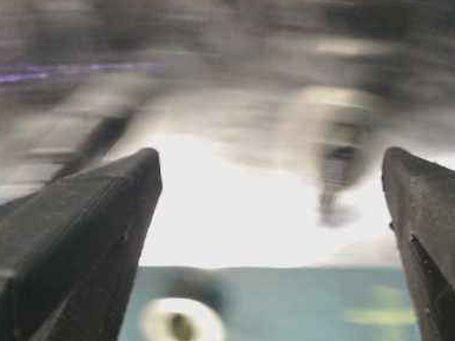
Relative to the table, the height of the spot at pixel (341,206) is 2.5 cm.
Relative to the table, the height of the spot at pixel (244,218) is 2.5 cm.
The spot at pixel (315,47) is 2.4 cm above the table.
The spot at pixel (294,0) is 2.4 cm above the table.
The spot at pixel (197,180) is 2.4 cm above the table.
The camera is 21.4 cm above the table.
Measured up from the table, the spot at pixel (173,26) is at 2.4 cm.
